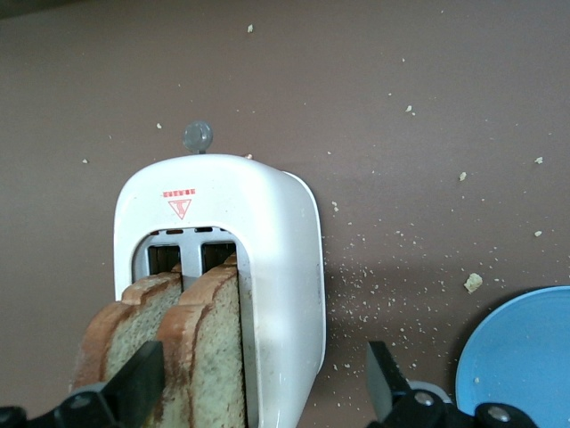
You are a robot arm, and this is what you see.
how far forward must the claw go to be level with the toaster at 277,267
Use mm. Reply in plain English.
Projected onto the approach axis, the distance from the fingertips to the toaster at 277,267 comes to 62 millimeters.
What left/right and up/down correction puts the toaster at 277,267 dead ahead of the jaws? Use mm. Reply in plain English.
Aligning the claw with the toaster at 277,267 in the gripper frame takes 3 millimeters to the right and 25 millimeters up.
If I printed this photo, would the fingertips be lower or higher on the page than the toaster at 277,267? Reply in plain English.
The fingertips are lower in the photo.
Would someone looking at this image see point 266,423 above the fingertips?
No.
